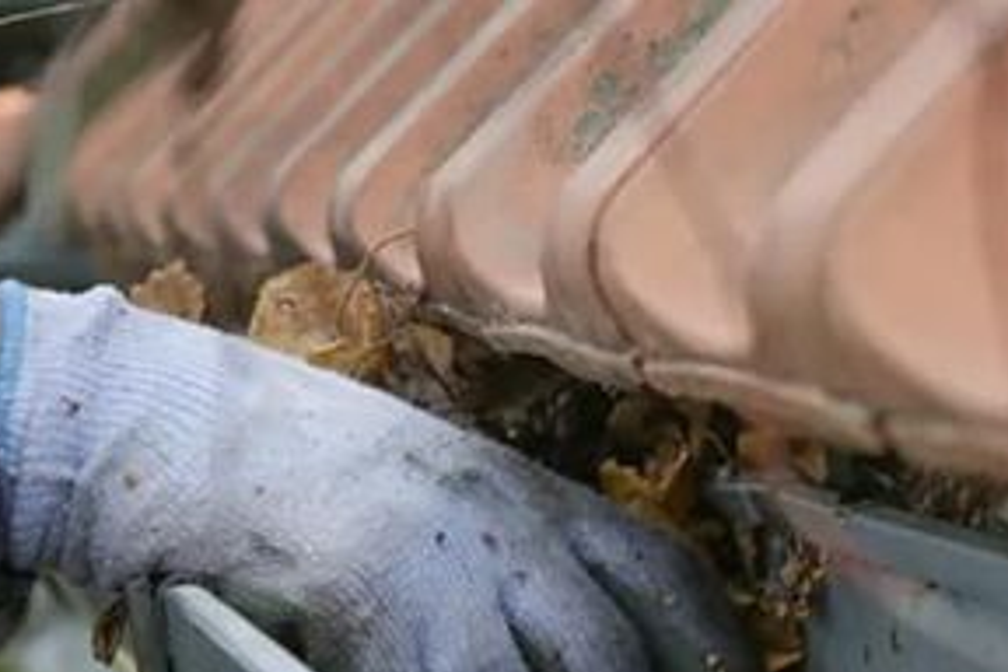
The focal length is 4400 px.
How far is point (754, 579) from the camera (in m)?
0.958
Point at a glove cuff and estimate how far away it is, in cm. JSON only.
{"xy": [92, 411], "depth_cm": 101.9}
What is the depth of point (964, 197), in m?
0.746
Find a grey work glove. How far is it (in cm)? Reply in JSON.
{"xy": [390, 565], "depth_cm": 96.3}
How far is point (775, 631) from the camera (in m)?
0.946
